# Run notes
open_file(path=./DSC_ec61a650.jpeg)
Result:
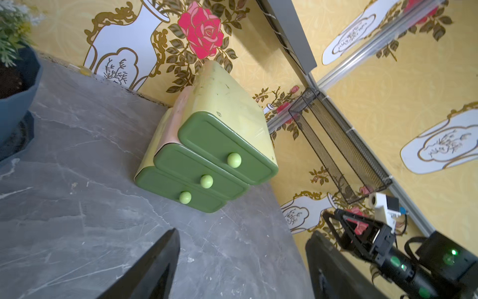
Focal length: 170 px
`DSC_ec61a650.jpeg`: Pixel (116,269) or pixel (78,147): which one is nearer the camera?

Pixel (116,269).

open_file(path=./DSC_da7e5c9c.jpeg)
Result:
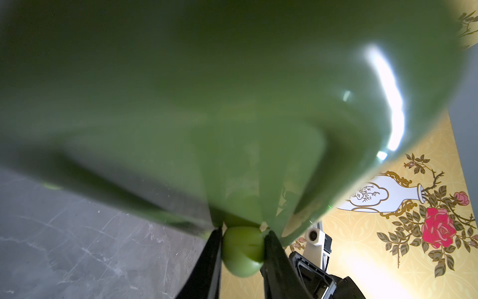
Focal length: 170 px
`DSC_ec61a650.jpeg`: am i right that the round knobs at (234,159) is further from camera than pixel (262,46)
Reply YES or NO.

NO.

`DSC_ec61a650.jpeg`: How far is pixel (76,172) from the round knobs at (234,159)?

258 millimeters.

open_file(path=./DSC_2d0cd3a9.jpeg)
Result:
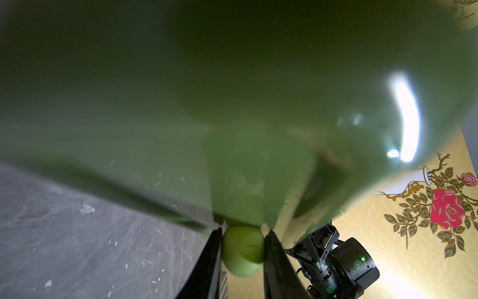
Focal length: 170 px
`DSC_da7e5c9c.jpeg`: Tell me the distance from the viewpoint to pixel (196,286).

58 millimeters.

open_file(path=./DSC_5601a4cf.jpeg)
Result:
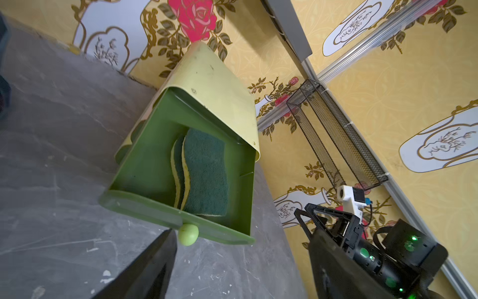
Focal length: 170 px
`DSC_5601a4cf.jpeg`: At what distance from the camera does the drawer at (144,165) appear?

215 millimeters.

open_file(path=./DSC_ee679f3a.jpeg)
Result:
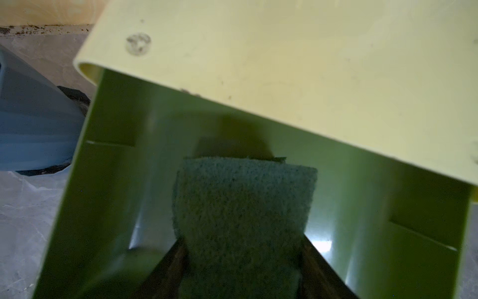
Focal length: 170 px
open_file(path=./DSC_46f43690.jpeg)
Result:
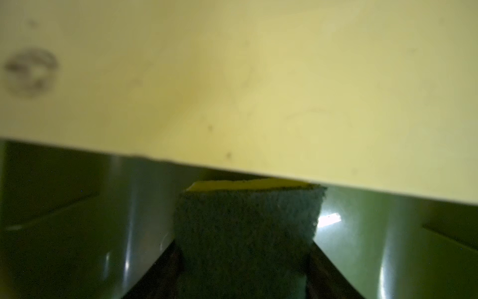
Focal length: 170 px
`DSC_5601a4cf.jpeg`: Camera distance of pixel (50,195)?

241 millimeters.

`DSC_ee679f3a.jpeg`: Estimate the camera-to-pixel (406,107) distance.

64 millimeters.

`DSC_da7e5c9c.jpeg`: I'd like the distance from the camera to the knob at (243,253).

79 millimeters.

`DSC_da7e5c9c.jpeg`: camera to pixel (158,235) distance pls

319 millimeters.

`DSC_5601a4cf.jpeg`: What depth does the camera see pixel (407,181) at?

541 millimeters.

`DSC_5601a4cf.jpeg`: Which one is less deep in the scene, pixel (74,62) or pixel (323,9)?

Pixel (74,62).

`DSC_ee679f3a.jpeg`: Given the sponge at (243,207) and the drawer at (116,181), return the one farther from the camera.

The drawer.

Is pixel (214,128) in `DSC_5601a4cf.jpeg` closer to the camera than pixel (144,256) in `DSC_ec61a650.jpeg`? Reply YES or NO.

NO.

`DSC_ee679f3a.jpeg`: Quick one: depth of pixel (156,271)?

65 millimeters.

